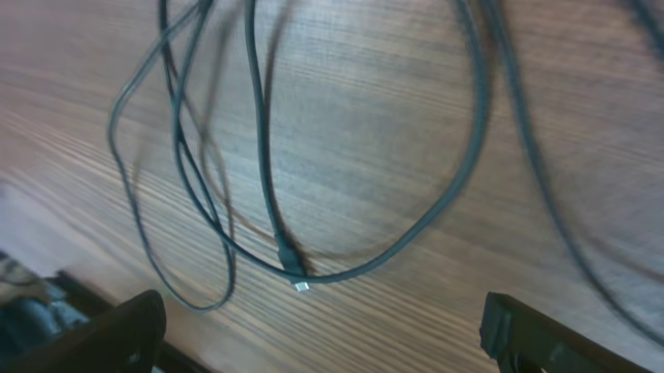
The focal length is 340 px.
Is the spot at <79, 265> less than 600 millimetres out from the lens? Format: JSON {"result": true}
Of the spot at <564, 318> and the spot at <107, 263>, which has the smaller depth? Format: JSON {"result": "spot at <564, 318>"}
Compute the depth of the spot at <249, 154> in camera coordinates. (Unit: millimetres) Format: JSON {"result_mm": 198}
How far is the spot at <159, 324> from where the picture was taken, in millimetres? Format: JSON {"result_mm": 92}
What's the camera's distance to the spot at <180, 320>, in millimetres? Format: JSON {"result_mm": 339}
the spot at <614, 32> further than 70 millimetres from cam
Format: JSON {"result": true}
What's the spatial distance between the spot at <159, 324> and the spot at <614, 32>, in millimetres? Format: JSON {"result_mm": 162}
